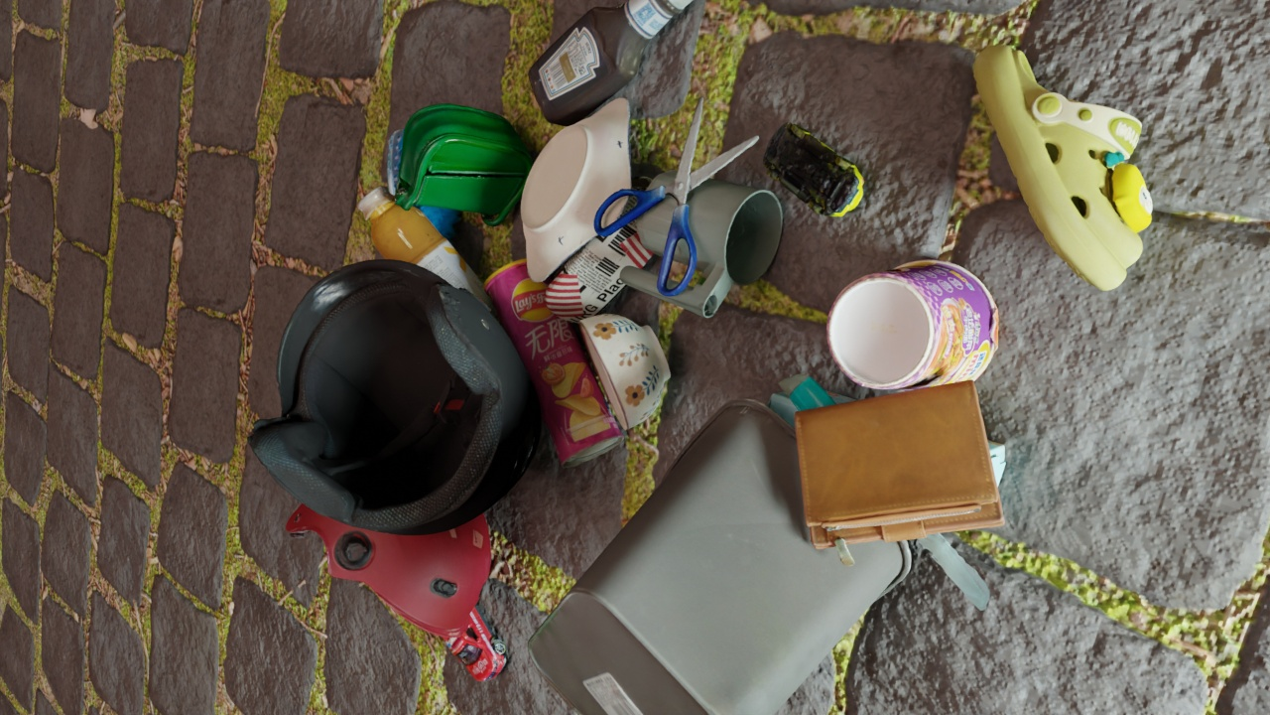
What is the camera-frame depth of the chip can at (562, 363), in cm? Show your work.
Opposite edges: (506, 264), (596, 458)
Actual span across the view ≈ 21.9 cm
Span in pixels = sqrt((596 - 506)^2 + (458 - 264)^2) = 214 px
Focal length ≈ 910 px
Depth = focal length * actual span / span in pixels = 910 * 21.9 / 214 = 93.1 cm
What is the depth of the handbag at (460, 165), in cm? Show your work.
Opposite edges: (388, 164), (532, 164)
Actual span across the view ≈ 15.2 cm
Span in pixels = 532 - 388 = 144 px
Depth = focal length * actual span / span in pixels = 910 * 15.2 / 144 = 96.1 cm
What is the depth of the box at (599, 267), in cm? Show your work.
Opposite edges: (637, 232), (555, 315)
Actual span across the view ≈ 11.2 cm
Span in pixels = sqrt((637 - 555)^2 + (315 - 232)^2) = 117 px
Depth = focal length * actual span / span in pixels = 910 * 11.2 / 117 = 87.1 cm
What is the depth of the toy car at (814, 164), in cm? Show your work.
Opposite edges: (770, 141), (859, 204)
Actual span across the view ≈ 9.2 cm
Span in pixels = sqrt((859 - 770)^2 + (204 - 141)^2) = 109 px
Depth = focal length * actual span / span in pixels = 910 * 9.2 / 109 = 76.8 cm
